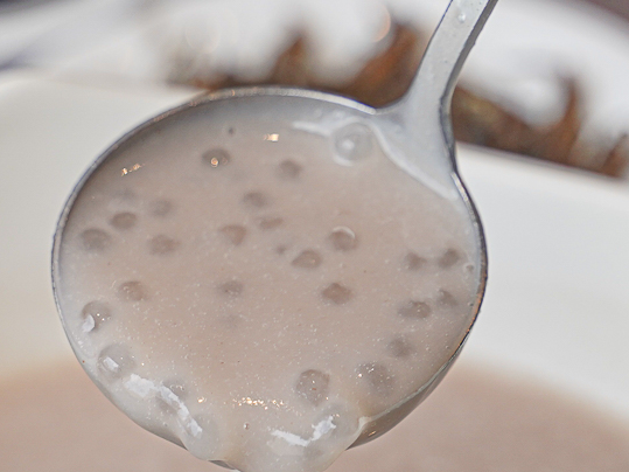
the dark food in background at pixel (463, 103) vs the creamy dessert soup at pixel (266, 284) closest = the creamy dessert soup
